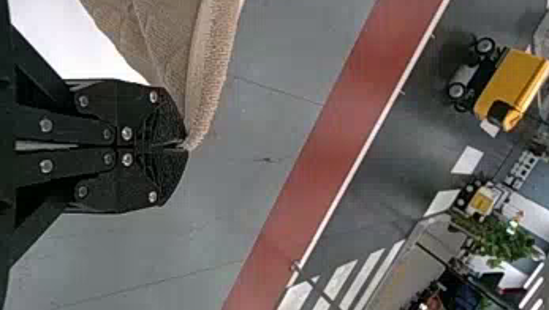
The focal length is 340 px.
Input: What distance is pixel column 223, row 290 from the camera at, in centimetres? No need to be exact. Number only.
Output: 256
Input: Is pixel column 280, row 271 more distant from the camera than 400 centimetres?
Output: no
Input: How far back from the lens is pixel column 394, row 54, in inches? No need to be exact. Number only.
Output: 97
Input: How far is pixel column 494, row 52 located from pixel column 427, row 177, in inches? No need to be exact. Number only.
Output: 82
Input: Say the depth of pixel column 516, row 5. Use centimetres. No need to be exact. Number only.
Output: 376
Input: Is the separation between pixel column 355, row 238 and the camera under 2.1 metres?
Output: no
